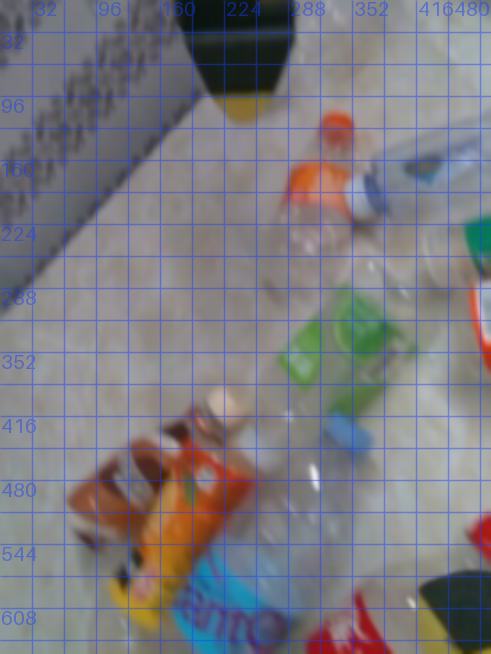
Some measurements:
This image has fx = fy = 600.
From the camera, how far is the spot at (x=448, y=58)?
~48.7cm
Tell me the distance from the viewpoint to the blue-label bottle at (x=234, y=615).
~36.3cm
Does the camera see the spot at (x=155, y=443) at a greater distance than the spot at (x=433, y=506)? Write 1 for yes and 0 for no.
1
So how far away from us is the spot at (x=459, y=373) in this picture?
~39.7cm
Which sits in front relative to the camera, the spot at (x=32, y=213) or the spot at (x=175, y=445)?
the spot at (x=175, y=445)
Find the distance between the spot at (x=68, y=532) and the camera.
~57.3cm
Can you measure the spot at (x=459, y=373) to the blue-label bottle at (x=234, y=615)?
~20.3cm
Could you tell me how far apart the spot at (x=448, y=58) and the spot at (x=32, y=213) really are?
~55.4cm
